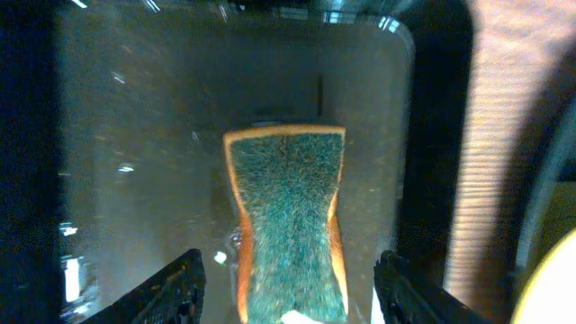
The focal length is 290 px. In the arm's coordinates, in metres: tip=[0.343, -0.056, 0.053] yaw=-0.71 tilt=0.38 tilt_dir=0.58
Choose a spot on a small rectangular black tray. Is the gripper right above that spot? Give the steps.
Small rectangular black tray: at (135, 135)
Going straight down, the gripper lands at: (281, 235)
Gap right in the image ≈ -0.070 m
Gap up in the image ≈ 0.041 m
Image right, in the arm's axes = (cos(yaw), sin(yaw)) = (cos(-0.71), sin(-0.71)) = (0.758, -0.652)
Image up, in the arm's axes = (-sin(yaw), cos(yaw)) = (0.652, 0.758)
Move = gap right × image right + gap up × image up = -0.070 × (0.758, -0.652) + 0.041 × (0.652, 0.758) = (-0.026, 0.077) m
Target = tip + move = (0.343, -0.056) + (-0.026, 0.077) = (0.317, 0.021) m
Distance to move = √((-0.026)² + 0.077²) = 0.081 m
Lined up (within 0.02 m)? 0.081 ≥ 0.02, so no
